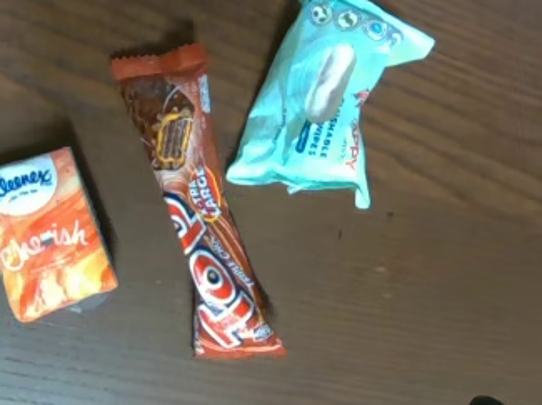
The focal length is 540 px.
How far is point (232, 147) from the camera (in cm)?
31.4
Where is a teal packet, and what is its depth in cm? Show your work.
Position in the image: (347, 40)
Opposite edges: (302, 190), (366, 0)
Apparent span = √((366 - 302)² + (190 - 0)²) = 200 px
Physical span ≈ 10.9 cm
Depth = focal length × physical span / apparent span = 540 × 10.9 / 200 = 29.4 cm
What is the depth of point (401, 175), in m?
0.346
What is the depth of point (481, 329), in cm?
37.2
